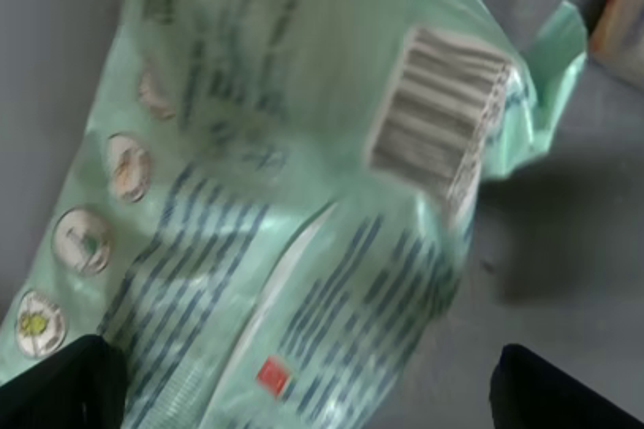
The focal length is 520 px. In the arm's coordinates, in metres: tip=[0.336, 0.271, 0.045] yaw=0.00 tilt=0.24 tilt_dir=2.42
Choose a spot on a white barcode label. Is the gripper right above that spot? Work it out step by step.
White barcode label: at (465, 97)
Spot straight below the gripper: (299, 367)
Offset right in the image ≈ 0.025 m
Offset up in the image ≈ 0.051 m
Image right, in the arm's axes = (cos(yaw), sin(yaw)) = (cos(0.00), sin(0.00)) = (1.000, 0.000)
Image up, in the arm's axes = (-sin(yaw), cos(yaw)) = (0.000, 1.000)
Move = offset right × image right + offset up × image up = 0.025 × (1.000, 0.000) + 0.051 × (0.000, 1.000) = (0.025, 0.051) m
Goal = tip + move = (0.336, 0.271) + (0.025, 0.051) = (0.361, 0.322) m
Length of the move = √(0.025² + 0.051²) = 0.057 m
Lined up (within 0.02 m)? 0.057 ≥ 0.02, so no
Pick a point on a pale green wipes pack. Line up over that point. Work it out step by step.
Pale green wipes pack: at (322, 91)
Spot straight below the gripper: (299, 367)
Offset right in the image ≈ 0.004 m
Offset up in the image ≈ 0.051 m
Image right, in the arm's axes = (cos(yaw), sin(yaw)) = (cos(0.00), sin(0.00)) = (1.000, 0.000)
Image up, in the arm's axes = (-sin(yaw), cos(yaw)) = (0.000, 1.000)
Move = offset right × image right + offset up × image up = 0.004 × (1.000, 0.000) + 0.051 × (0.000, 1.000) = (0.004, 0.051) m
Goal = tip + move = (0.336, 0.271) + (0.004, 0.051) = (0.340, 0.322) m
Length of the move = √(0.004² + 0.051²) = 0.051 m
Lined up already (within 0.02 m)? 0.051 ≥ 0.02, so no
